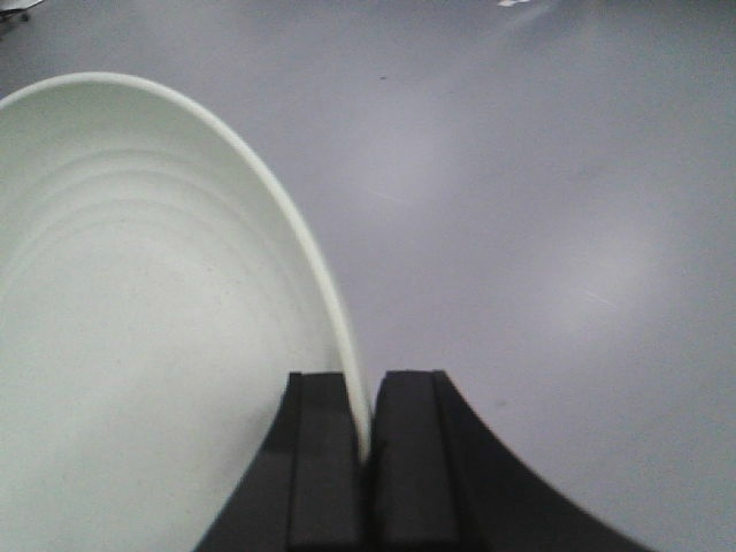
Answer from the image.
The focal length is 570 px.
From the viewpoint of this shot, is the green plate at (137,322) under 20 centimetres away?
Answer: Yes
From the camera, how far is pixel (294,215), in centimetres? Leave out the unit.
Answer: 12.7
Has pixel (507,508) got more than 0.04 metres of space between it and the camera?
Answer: Yes
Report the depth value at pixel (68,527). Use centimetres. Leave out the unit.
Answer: 16.0
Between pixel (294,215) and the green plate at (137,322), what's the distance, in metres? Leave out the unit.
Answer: 0.064
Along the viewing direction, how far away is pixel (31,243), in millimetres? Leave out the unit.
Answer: 174
